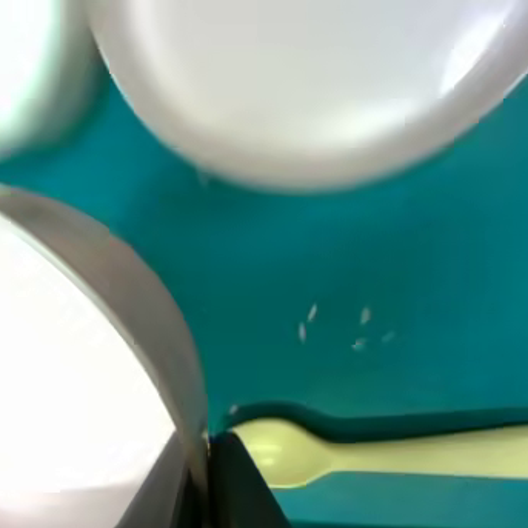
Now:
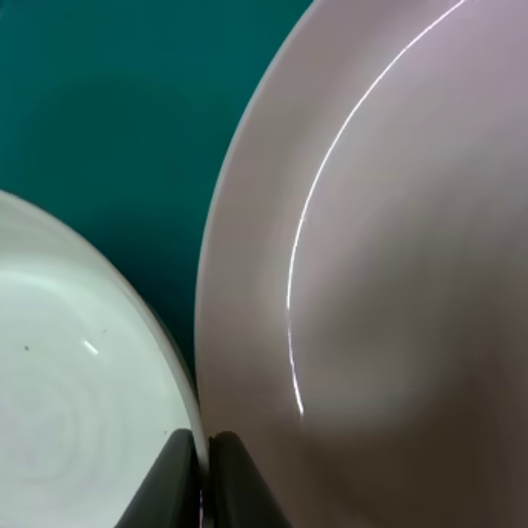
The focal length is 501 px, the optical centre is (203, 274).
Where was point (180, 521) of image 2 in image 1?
on the gripper
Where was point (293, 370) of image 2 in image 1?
out of view
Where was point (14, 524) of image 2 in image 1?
out of view
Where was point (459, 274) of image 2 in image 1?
out of view
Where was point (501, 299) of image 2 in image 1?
out of view
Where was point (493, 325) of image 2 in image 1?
out of view
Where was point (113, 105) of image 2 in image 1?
out of view
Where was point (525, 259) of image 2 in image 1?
out of view
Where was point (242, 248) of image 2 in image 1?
out of view
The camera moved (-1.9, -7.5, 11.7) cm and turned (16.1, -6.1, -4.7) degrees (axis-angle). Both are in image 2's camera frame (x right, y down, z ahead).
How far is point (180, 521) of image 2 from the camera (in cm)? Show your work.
Same point in image 1: it moves with the camera, so can't triangulate
Depth ≈ 6.3 cm
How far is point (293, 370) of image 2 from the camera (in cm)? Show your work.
Same point in image 1: out of view, so can't triangulate
Depth ≈ 11.4 cm
